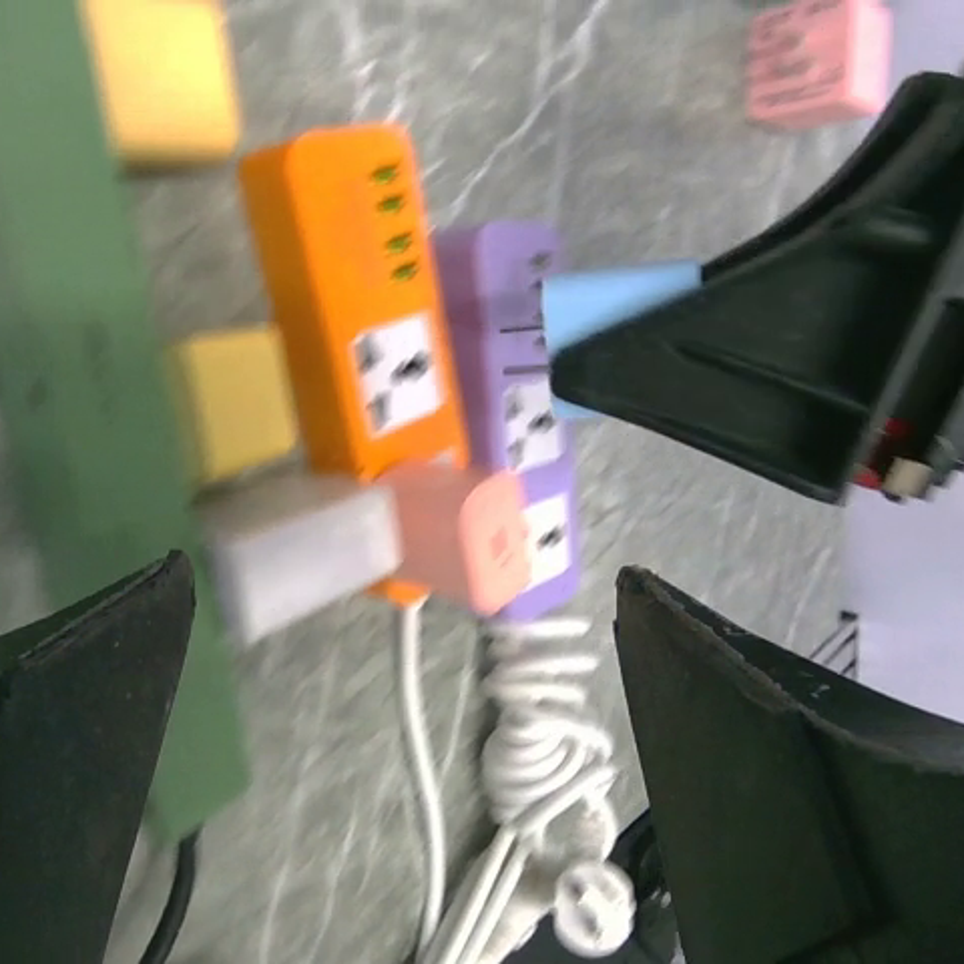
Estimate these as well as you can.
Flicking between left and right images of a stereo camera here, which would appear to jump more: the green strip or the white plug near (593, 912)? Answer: the green strip
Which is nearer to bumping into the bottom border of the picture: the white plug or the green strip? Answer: the white plug
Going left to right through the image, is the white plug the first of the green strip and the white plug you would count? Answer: no
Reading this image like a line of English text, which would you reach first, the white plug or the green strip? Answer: the green strip
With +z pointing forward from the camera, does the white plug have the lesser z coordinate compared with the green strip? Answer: no
